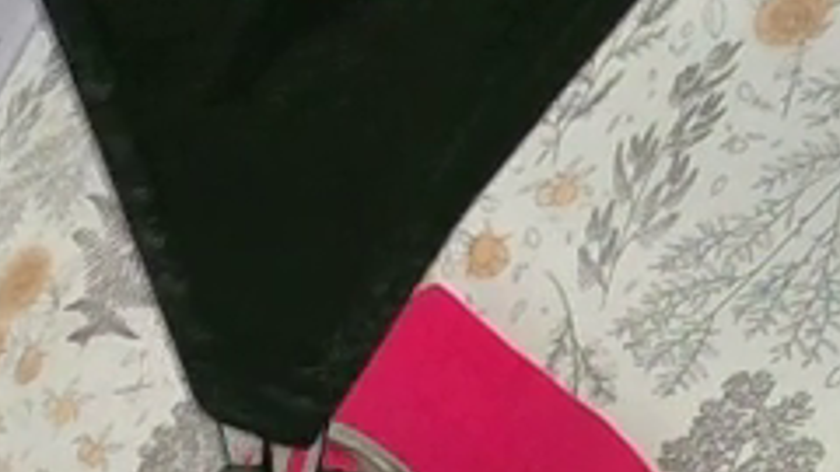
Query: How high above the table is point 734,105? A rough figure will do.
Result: Its height is 0 centimeters.
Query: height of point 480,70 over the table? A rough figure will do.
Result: It's 32 centimeters up.
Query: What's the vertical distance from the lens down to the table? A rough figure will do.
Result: The camera is at 40 centimeters.
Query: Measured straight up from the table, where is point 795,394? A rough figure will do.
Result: Its height is 0 centimeters.
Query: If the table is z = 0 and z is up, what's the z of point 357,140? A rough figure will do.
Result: It's 33 centimeters up.
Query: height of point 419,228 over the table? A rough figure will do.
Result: Its height is 32 centimeters.
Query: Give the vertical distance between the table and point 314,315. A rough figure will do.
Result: Its height is 32 centimeters.
